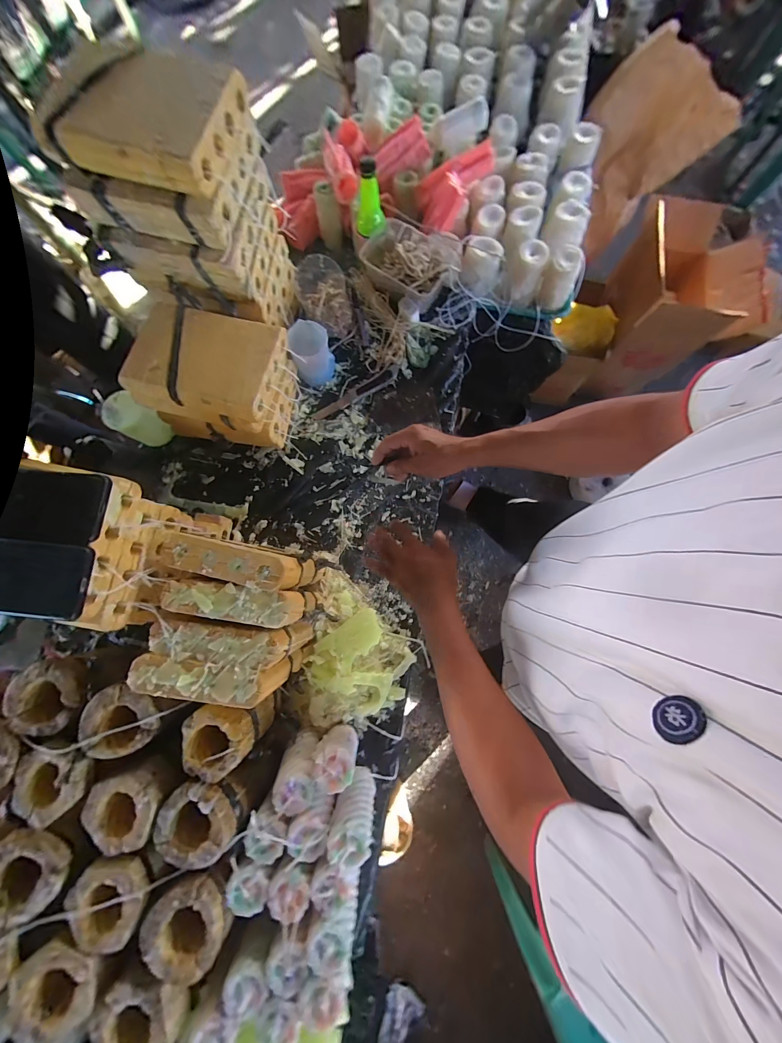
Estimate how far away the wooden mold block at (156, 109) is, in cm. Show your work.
Edge pixels: (39, 101), (243, 150)
True size ≈ 26.5 cm
Size in pixels = √((243 - 39)² + (150 - 101)²) = 210 px
Focal length ≈ 340 px
Distance from the camera = focal length × true size / size in pixels = 340 × 26.5 / 210 = 42.9 cm
